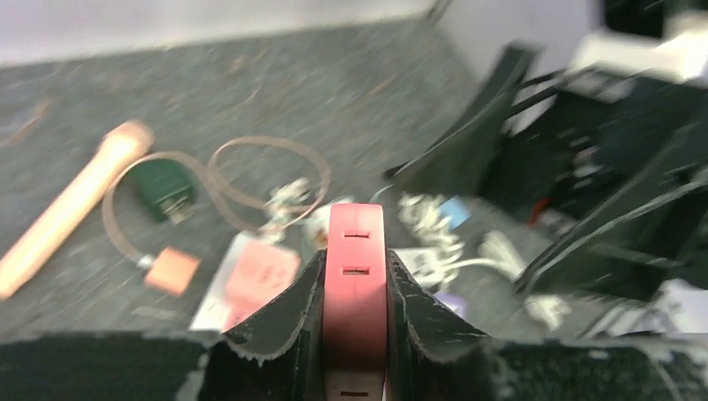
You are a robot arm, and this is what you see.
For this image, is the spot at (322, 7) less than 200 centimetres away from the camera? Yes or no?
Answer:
Yes.
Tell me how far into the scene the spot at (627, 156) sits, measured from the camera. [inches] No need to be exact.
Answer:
Approximately 8 inches.
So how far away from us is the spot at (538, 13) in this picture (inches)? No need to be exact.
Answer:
Close to 31 inches.
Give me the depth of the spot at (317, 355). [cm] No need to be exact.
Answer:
Depth: 10 centimetres.
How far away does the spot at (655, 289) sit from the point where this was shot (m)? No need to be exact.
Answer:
0.18 metres or so.
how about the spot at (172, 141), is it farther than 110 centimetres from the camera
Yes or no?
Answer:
No.
